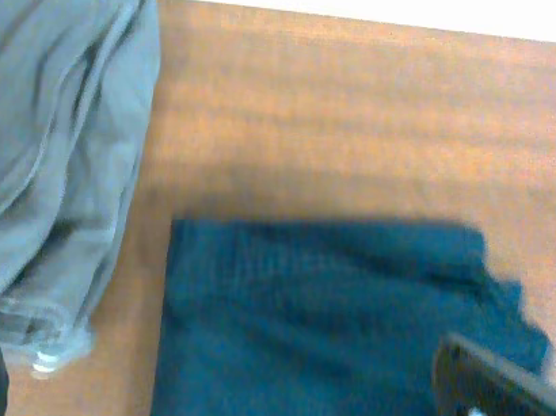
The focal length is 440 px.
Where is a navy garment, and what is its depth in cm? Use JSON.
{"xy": [312, 306], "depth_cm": 28.4}
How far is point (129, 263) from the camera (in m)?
0.30
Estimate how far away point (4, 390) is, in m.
0.10
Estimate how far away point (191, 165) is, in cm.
32.6
